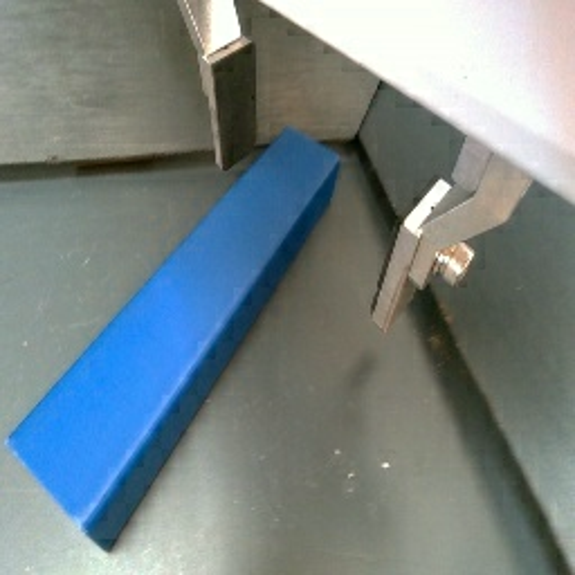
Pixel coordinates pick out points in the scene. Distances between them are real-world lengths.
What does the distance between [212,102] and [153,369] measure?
3.69 inches

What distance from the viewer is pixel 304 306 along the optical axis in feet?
0.501

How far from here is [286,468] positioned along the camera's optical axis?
0.119 m

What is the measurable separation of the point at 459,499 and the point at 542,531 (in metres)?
0.026

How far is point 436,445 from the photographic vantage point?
129mm

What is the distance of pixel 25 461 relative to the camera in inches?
3.60

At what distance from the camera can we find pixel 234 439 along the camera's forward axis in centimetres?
12.2

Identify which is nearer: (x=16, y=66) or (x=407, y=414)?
(x=407, y=414)

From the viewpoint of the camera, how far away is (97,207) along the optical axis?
0.166 metres

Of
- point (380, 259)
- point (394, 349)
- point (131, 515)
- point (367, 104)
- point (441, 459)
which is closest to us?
point (131, 515)

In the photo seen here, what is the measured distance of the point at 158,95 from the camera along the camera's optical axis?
17.3 cm

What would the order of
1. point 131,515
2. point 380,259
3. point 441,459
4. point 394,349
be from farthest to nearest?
point 380,259, point 394,349, point 441,459, point 131,515

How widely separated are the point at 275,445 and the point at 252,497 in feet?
0.049

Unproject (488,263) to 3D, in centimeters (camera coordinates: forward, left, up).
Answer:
(14.0, -8.3, 0.8)

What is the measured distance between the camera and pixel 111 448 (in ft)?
0.314

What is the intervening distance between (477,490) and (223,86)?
0.155 metres

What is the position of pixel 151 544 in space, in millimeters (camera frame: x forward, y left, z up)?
(104, 38, -57)

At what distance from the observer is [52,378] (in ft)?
0.408

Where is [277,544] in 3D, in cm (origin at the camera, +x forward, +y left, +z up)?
(10.8, 0.1, -5.9)

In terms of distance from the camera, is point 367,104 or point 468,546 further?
point 367,104

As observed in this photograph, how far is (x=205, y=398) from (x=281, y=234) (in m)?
0.056

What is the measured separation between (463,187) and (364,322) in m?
0.065

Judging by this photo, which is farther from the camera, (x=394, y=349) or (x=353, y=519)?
(x=394, y=349)
